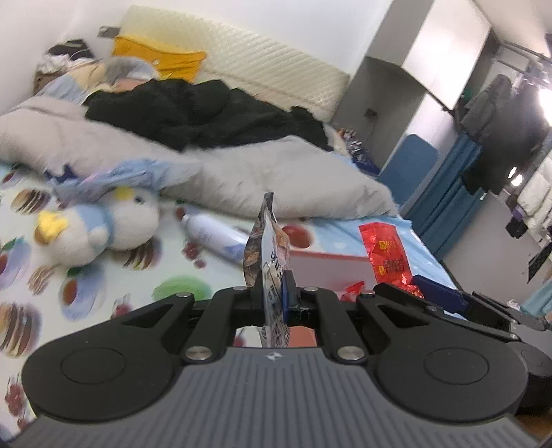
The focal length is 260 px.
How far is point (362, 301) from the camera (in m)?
0.092
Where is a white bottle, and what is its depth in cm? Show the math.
Pixel: (227, 241)
Edge pixels: (208, 248), (221, 222)
Apparent span = sqrt((221 - 208)^2 + (248 - 222)^2) = 29 px
Actual span: about 6.1 cm
Depth = focal length * actual span / apparent span = 260 * 6.1 / 29 = 54.7 cm
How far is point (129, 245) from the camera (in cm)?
40.4
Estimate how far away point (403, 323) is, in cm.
7.8
